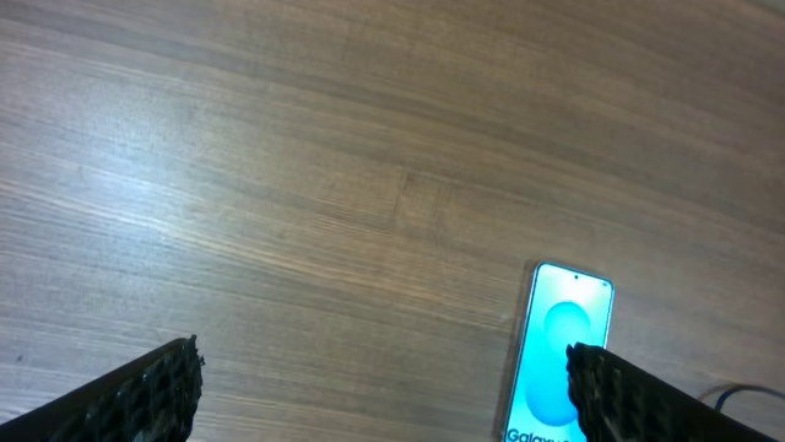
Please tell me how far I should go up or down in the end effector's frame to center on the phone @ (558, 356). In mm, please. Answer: Down 160 mm.
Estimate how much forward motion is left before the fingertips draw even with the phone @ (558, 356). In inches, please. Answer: Around 6.4 in.
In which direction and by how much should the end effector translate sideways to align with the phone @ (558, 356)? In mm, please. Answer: Right 131 mm.
